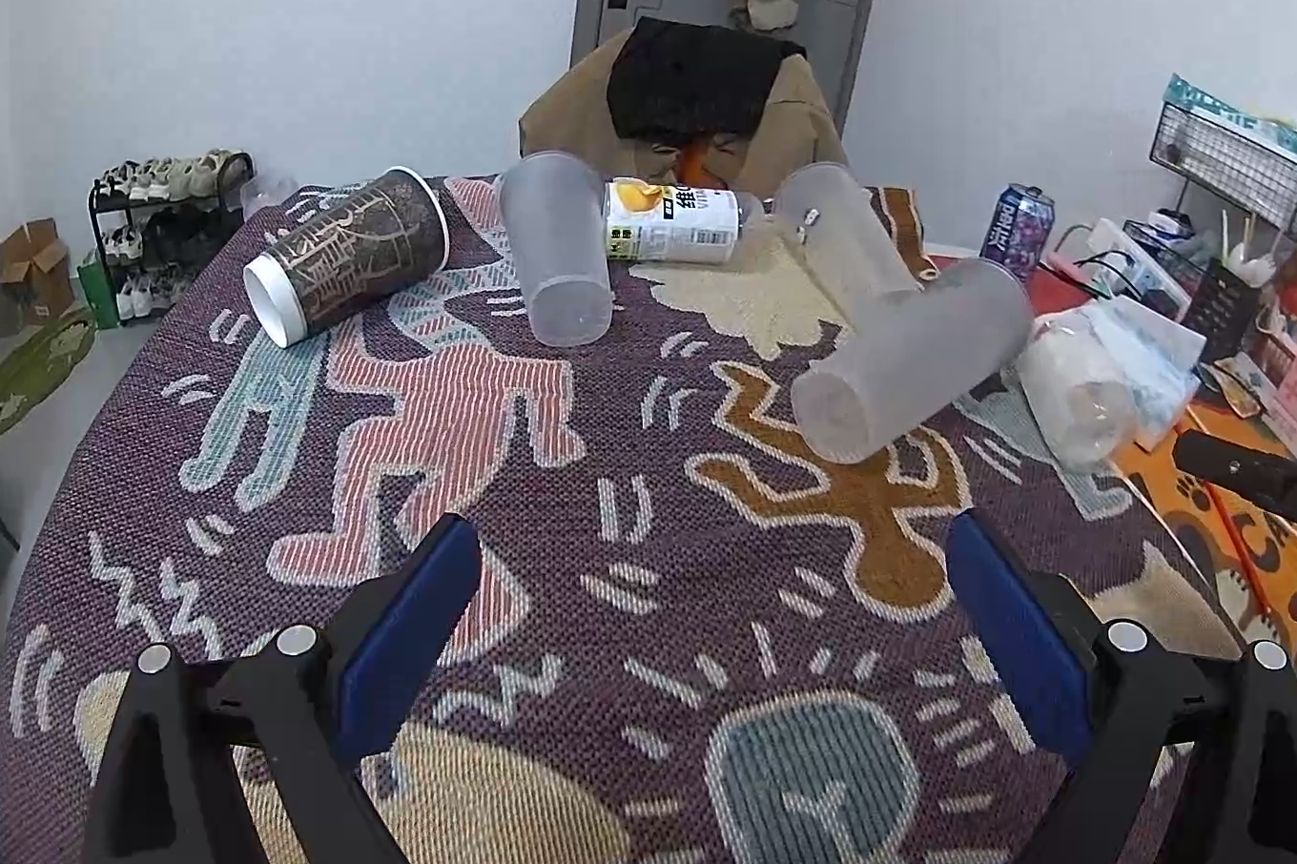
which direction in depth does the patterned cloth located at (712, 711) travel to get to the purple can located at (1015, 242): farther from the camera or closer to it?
Farther.
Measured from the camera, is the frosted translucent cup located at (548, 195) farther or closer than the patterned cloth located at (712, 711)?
Farther.
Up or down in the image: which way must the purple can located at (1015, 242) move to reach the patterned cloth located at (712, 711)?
Down.
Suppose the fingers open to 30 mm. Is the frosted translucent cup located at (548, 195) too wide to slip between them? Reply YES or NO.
YES.
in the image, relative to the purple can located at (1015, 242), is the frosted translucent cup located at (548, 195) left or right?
Left.
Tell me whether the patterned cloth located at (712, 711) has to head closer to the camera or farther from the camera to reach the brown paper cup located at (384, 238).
Farther.
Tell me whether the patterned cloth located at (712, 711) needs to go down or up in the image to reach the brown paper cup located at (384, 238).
Up.
